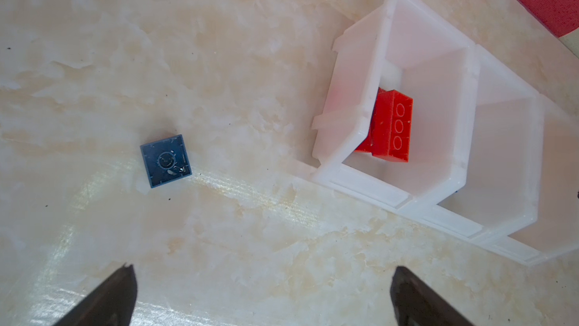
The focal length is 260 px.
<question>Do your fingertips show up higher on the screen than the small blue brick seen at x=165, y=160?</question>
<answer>no</answer>
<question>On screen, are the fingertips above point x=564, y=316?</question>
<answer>yes</answer>
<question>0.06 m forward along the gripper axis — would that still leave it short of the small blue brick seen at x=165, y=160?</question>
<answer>yes</answer>
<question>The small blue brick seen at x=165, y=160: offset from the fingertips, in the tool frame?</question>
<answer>left 0.075 m, down 0.028 m, forward 0.117 m</answer>
